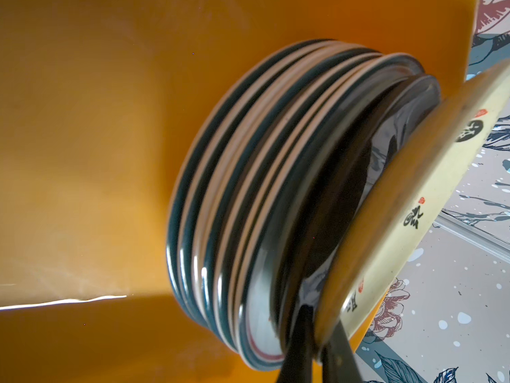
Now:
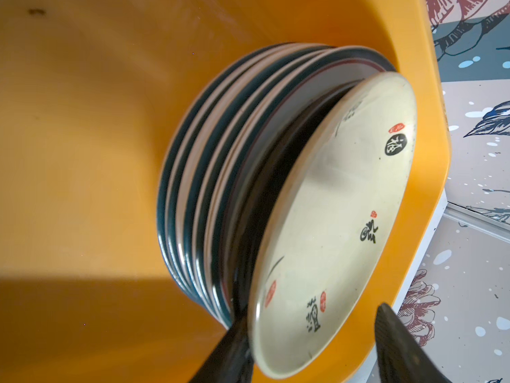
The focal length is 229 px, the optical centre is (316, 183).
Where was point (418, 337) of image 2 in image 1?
[386, 328]
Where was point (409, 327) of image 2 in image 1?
[379, 319]
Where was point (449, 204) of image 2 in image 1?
hidden
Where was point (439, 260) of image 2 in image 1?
[412, 258]
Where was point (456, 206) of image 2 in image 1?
hidden
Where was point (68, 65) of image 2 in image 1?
[63, 39]
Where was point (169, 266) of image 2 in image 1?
[174, 287]
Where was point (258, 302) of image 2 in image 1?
moved
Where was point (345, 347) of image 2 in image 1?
hidden
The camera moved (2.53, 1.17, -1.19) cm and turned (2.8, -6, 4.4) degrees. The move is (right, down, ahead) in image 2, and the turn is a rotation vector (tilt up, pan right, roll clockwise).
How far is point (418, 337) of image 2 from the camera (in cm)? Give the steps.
Same point in image 1: (386, 328)
Lens distortion: small, but non-square pixels can throw off triangulation
Estimated depth ≈ 70.6 cm
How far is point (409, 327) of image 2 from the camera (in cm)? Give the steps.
Same point in image 1: (379, 319)
Lens distortion: small, but non-square pixels can throw off triangulation
Estimated depth ≈ 72.7 cm
